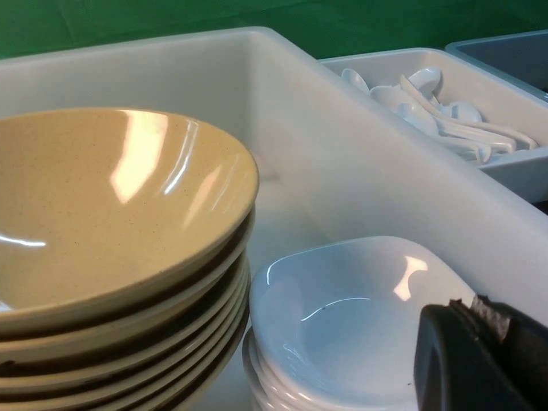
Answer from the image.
By my estimate, the spot at (330, 45) is 69 centimetres from the camera.
The spot at (53, 69) lies at roughly 54 centimetres from the camera.
Looking at the spot at (546, 38) and the spot at (432, 184), the one further back is the spot at (546, 38).
In this image, the spot at (545, 190) is behind the spot at (49, 180) by roughly 18 centimetres.
In this image, the depth of the spot at (223, 62) is roughly 60 centimetres.
